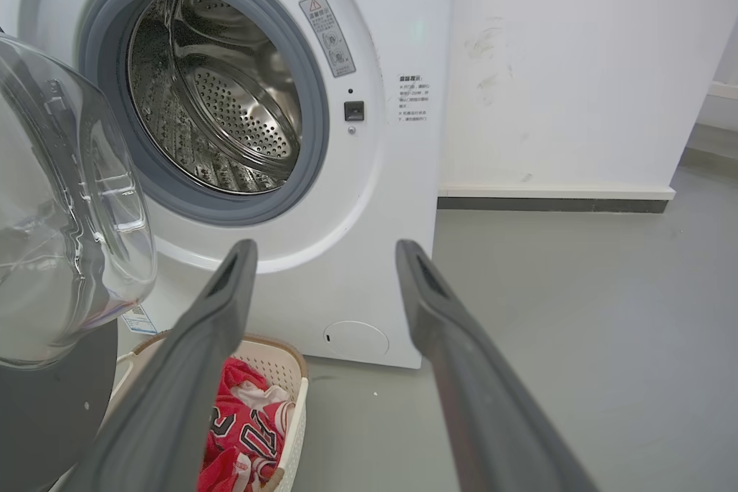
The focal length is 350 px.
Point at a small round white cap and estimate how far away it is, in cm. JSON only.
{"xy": [355, 337], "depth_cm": 60.5}
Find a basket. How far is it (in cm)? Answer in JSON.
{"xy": [287, 363], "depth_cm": 55.7}
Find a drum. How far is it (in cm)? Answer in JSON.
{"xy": [221, 97], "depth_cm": 82.4}
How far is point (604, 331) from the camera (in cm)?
67.5
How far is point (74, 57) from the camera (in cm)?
44.5
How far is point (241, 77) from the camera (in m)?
0.789
